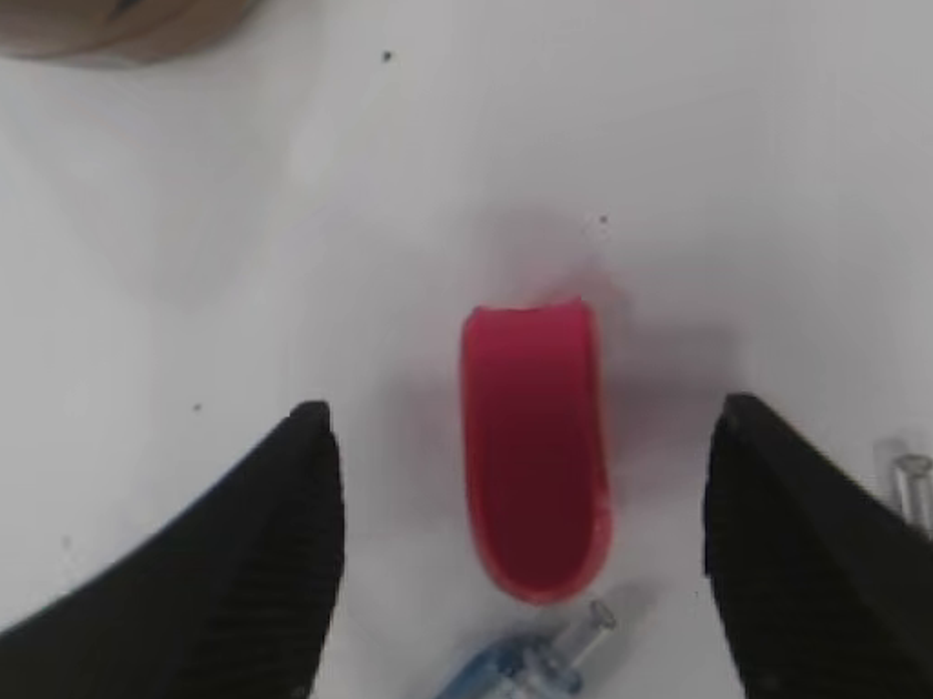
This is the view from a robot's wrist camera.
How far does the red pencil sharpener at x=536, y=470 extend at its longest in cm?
4.0
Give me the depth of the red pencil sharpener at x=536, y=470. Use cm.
12.0
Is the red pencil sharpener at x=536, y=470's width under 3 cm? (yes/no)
Yes
